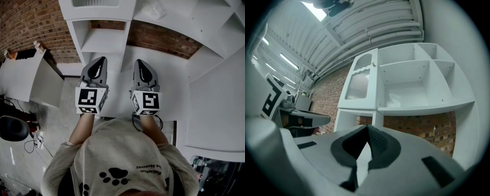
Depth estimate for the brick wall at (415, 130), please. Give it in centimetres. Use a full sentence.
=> The range from the camera to the brick wall at (415, 130) is 35.3 centimetres.
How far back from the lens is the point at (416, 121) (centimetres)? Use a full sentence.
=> Measured from the camera, the point at (416, 121) is 37.4 centimetres away.
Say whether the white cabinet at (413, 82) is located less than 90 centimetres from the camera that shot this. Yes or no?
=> yes
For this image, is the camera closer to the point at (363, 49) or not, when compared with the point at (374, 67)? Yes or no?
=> no
